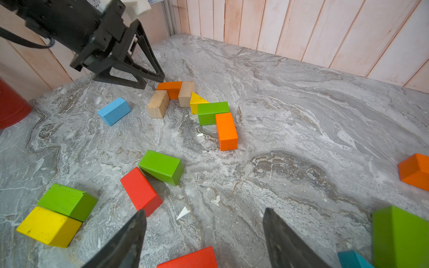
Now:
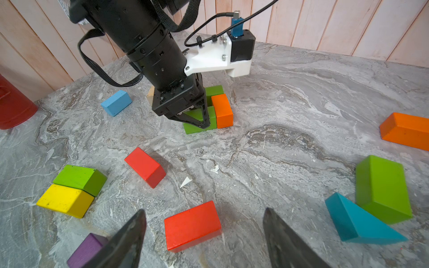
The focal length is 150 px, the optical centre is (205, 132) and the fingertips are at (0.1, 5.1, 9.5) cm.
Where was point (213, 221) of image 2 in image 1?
out of view
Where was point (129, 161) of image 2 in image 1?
[124, 183]
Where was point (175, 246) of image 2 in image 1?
out of view
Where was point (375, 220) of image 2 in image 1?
out of view
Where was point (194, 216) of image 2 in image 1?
[190, 265]
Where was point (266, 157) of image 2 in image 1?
[272, 191]
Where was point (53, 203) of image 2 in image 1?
[35, 231]
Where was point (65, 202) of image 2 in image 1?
[48, 231]
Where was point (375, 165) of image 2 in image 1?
[397, 218]
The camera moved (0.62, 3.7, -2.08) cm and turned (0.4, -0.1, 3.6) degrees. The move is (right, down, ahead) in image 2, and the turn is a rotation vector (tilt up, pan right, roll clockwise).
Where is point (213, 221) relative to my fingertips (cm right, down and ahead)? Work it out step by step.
Same point in image 1: out of view, so can't triangulate
Depth by eye ≈ 16.2 cm
Right of the camera ≈ 0.8 cm
Down from the camera ≈ 9.0 cm
Offset = (right, down, depth) − fingertips = (0.8, 9.0, 16.2) − (0.1, 5.1, 9.5) = (0.7, 3.9, 6.7) cm
Is that point where the fingertips would close? no
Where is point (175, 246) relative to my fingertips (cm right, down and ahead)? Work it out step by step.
Same point in image 1: out of view, so can't triangulate
Depth by eye ≈ 15.5 cm
Right of the camera ≈ -3.1 cm
Down from the camera ≈ 11.1 cm
Offset = (right, down, depth) − fingertips = (-3.1, 11.1, 15.5) − (0.1, 5.1, 9.5) = (-3.2, 6.0, 6.0) cm
Is that point where the fingertips would close? no
